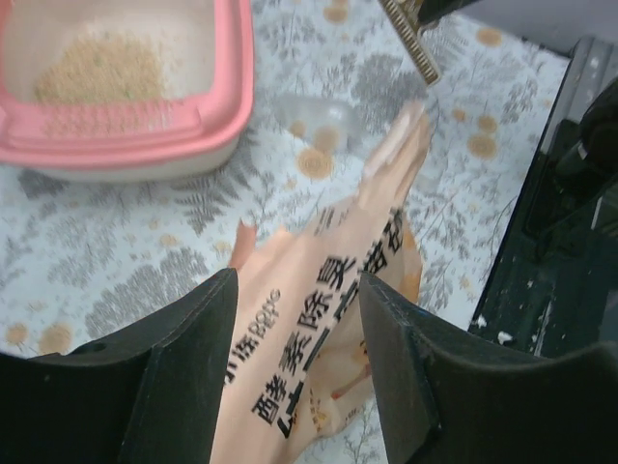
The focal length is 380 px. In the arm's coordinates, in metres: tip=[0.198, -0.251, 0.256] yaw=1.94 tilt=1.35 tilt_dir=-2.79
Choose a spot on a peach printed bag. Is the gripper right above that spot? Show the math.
Peach printed bag: pixel (299, 371)
Going straight down, the gripper lands at: (290, 328)
Error right in the picture ≈ 0.005 m
Error up in the picture ≈ -0.026 m
Picture right, in the arm's axes = (cos(yaw), sin(yaw)) = (cos(1.94), sin(1.94)) = (-0.361, 0.933)
Picture up, in the arm's axes = (-sin(yaw), cos(yaw)) = (-0.933, -0.361)
Move = error right × picture right + error up × picture up = 0.005 × (-0.361, 0.933) + (-0.026) × (-0.933, -0.361) = (0.022, 0.014) m
Target = tip + move = (0.198, -0.251) + (0.022, 0.014) = (0.220, -0.237) m
Distance to move = √(0.022² + 0.014²) = 0.026 m
Lined up (within 0.02 m)? 0.026 ≥ 0.02, so no
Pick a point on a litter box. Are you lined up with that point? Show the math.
Litter box: pixel (179, 134)
Going straight down, the gripper lands at: (290, 328)
Error right in the picture ≈ -0.109 m
Error up in the picture ≈ 0.198 m
Picture right, in the arm's axes = (cos(yaw), sin(yaw)) = (cos(1.94), sin(1.94)) = (-0.361, 0.933)
Picture up, in the arm's axes = (-sin(yaw), cos(yaw)) = (-0.933, -0.361)
Move = error right × picture right + error up × picture up = -0.109 × (-0.361, 0.933) + 0.198 × (-0.933, -0.361) = (-0.145, -0.173) m
Target = tip + move = (0.198, -0.251) + (-0.145, -0.173) = (0.053, -0.424) m
Distance to move = √((-0.145)² + (-0.173)²) = 0.226 m
Lined up (within 0.02 m)? 0.226 ≥ 0.02, so no
